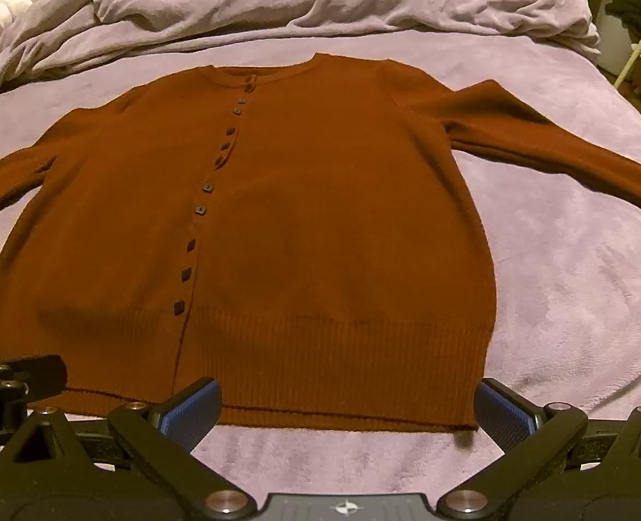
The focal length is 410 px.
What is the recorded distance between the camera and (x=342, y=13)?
0.65m

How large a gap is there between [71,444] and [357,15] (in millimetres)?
779

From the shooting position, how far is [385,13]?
2.163 feet

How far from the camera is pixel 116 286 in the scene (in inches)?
11.95

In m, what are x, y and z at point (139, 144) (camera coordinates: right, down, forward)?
(-0.214, -0.138, 0.434)

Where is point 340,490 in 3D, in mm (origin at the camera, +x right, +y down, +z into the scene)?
(10, 140, 221)

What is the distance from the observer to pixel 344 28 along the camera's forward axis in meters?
0.66

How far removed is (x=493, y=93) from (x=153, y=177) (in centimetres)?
39.6

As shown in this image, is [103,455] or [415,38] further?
[415,38]

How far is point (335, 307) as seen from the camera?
0.28 m

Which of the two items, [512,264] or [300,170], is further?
[300,170]

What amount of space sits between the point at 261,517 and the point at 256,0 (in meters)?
0.79

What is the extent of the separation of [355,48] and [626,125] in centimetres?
45.0

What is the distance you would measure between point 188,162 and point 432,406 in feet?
1.08

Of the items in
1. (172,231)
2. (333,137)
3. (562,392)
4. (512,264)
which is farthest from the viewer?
(333,137)

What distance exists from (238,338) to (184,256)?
0.09 metres

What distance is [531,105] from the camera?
479 mm

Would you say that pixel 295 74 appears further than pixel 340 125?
Yes

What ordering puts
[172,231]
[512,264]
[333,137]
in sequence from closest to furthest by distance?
[512,264] → [172,231] → [333,137]

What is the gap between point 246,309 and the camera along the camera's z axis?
0.943 feet

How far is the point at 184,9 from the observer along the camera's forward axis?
2.125 feet

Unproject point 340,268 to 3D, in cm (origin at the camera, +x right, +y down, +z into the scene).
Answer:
(1.5, 0.6, 30.0)

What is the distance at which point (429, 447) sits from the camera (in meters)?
0.23
